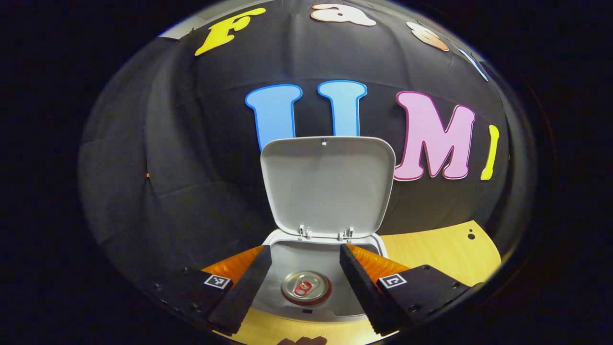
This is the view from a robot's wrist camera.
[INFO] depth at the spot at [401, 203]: 46 centimeters.
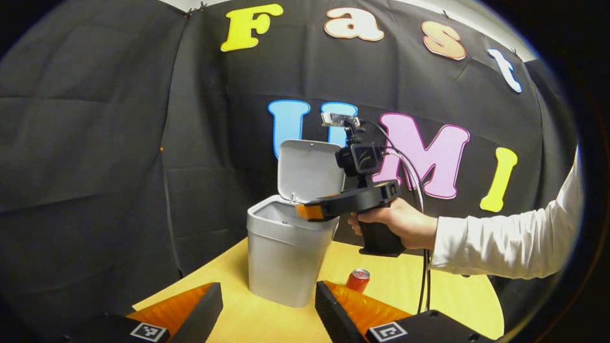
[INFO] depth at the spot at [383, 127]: 70 centimeters.
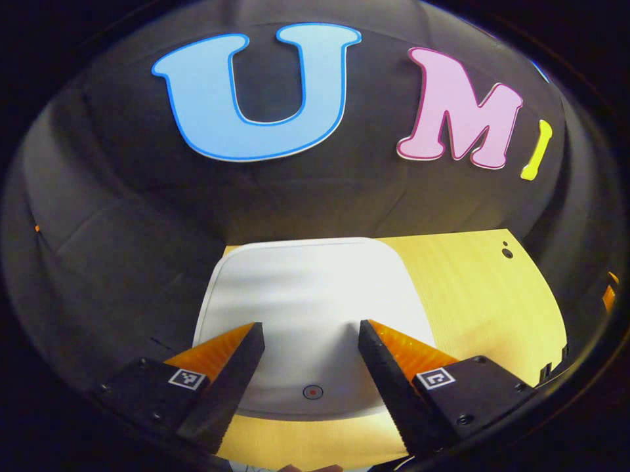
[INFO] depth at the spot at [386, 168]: 40 centimeters.
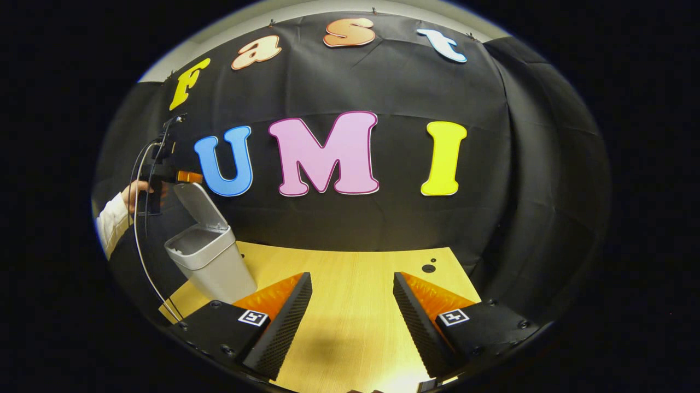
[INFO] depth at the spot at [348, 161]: 64 centimeters.
